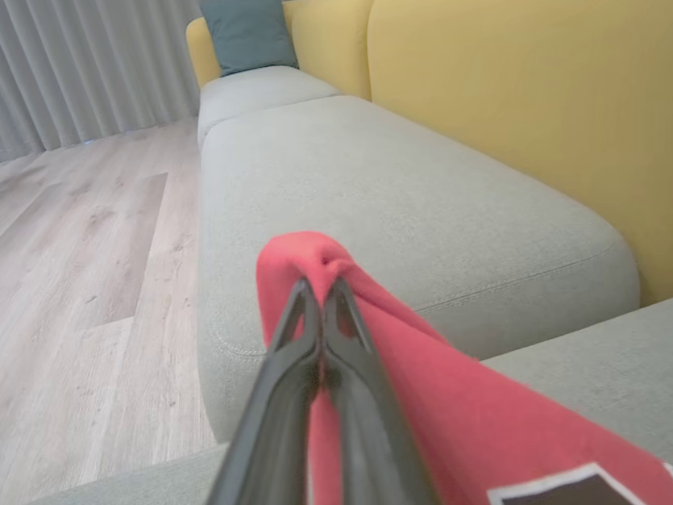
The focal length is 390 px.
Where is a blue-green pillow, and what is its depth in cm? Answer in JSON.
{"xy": [245, 20], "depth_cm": 219.4}
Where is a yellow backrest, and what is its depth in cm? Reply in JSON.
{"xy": [621, 64], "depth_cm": 48.0}
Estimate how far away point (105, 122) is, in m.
3.080
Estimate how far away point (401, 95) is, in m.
1.114
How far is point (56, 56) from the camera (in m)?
2.794
